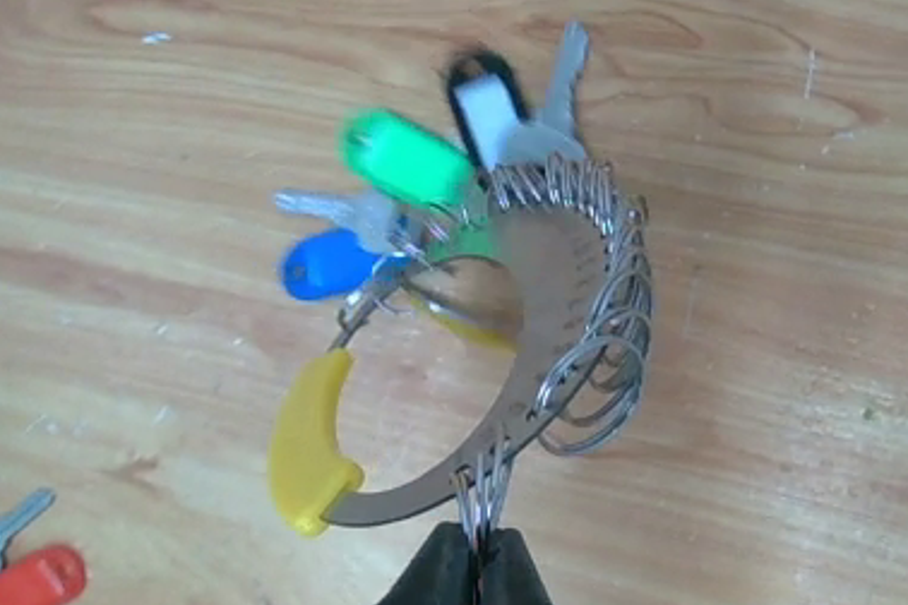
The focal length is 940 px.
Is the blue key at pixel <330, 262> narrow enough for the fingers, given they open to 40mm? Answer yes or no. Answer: yes
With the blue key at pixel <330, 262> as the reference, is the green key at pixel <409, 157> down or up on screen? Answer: up
